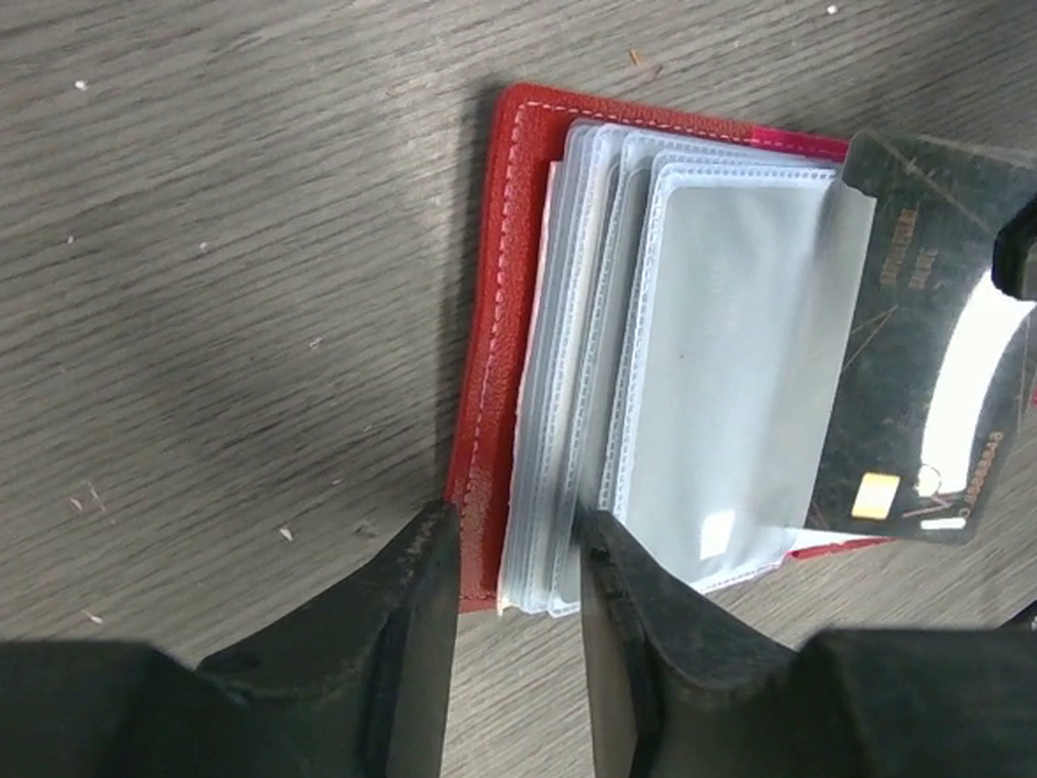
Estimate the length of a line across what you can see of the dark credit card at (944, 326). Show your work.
Physical span ≈ 8.5 cm
Edges: (922, 538), (963, 145)
Span in pixels = √((963 − 922)² + (538 − 145)²) = 395 px
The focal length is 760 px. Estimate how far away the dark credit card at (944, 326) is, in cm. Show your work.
Distance from the camera = focal length × physical span / span in pixels = 760 × 8.5 / 395 = 16.4 cm
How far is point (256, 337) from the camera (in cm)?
12.6
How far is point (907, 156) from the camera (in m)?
0.14
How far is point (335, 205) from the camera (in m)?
0.12
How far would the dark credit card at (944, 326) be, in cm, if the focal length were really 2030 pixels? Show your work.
Distance from the camera = focal length × physical span / span in pixels = 2030 × 8.5 / 395 = 43.7 cm
